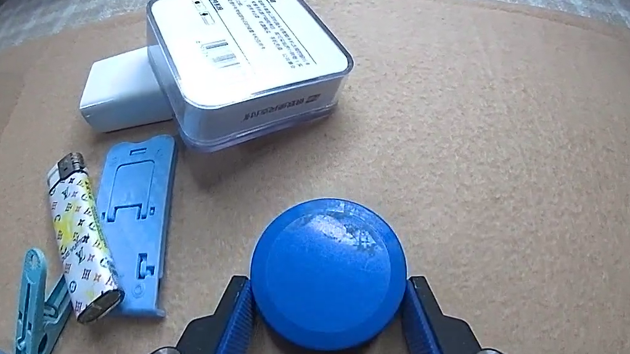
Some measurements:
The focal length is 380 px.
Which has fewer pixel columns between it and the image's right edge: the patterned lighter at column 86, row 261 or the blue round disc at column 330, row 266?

the blue round disc

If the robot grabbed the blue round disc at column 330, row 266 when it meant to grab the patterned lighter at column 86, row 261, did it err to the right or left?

right

